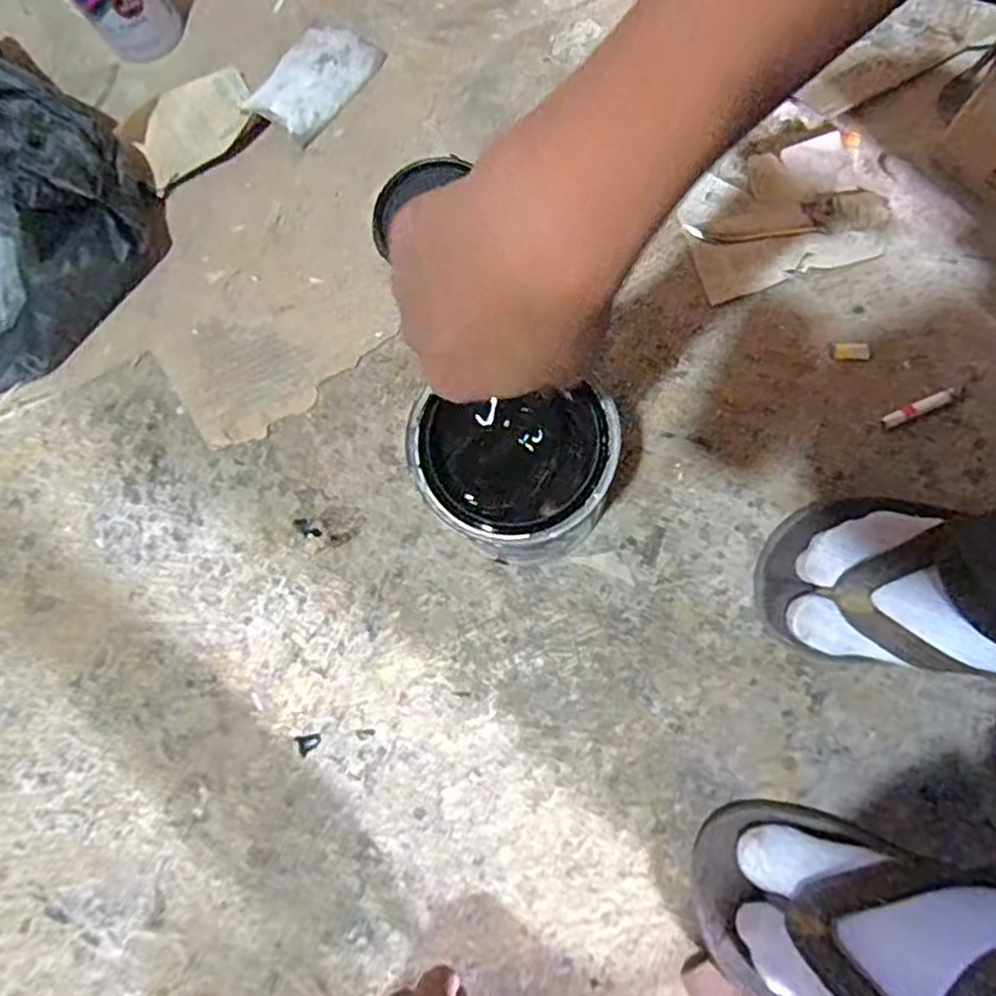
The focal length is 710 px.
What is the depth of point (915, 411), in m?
0.49
